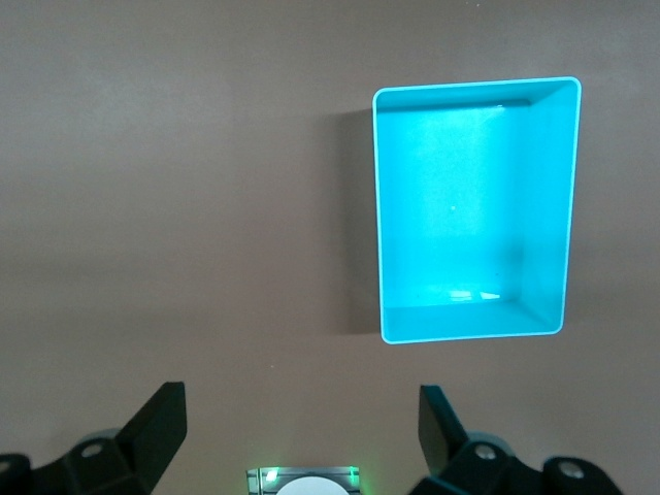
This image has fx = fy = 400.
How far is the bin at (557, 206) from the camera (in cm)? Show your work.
Physical size ≈ 25.3 cm
Edges: (377, 214), (572, 207)
Size in the image = √((572 - 377)² + (214 - 207)²) = 195 px
Depth = focal length × physical size / size in the image = 400 × 25.3 / 195 = 51.9 cm
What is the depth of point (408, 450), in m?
0.683
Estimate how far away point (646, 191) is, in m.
0.584
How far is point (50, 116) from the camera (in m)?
0.557
